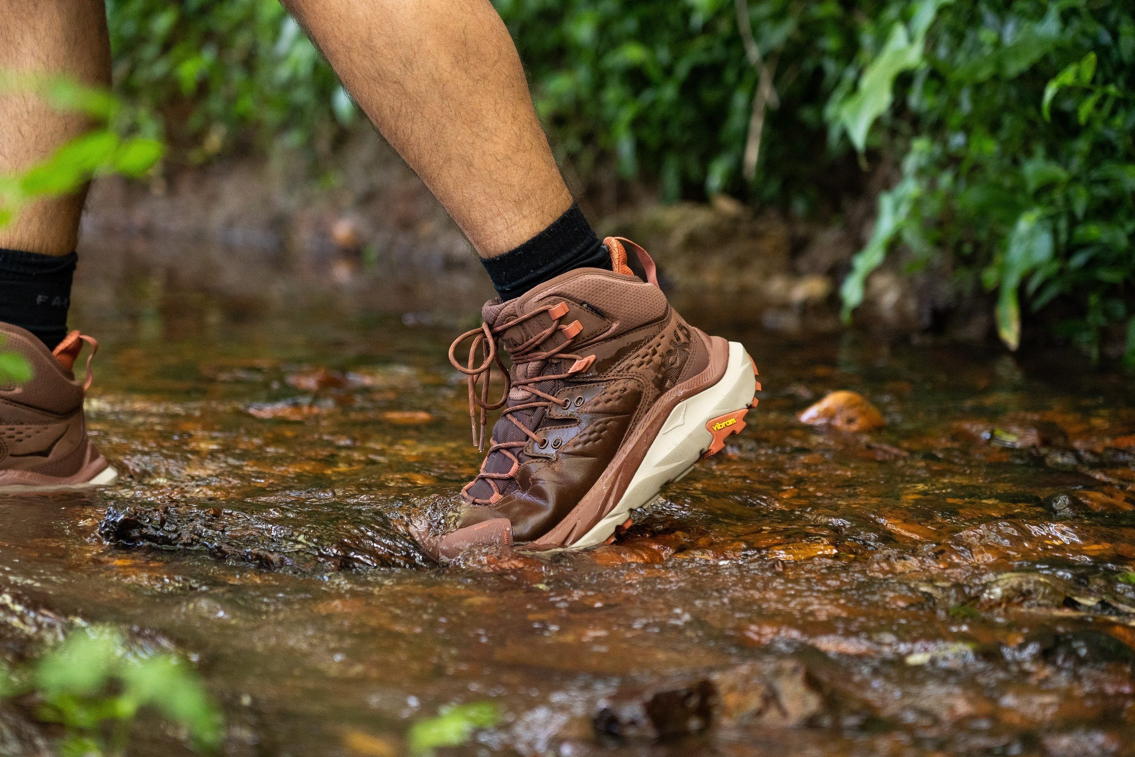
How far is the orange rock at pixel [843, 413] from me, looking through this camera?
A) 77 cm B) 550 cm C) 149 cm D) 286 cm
C) 149 cm
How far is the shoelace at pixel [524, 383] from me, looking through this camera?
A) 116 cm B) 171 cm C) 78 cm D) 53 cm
A) 116 cm
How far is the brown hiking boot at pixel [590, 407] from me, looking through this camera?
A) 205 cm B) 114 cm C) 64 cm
B) 114 cm
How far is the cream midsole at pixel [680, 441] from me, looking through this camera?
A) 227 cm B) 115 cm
B) 115 cm
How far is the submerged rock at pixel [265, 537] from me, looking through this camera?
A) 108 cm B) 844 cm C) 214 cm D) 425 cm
A) 108 cm
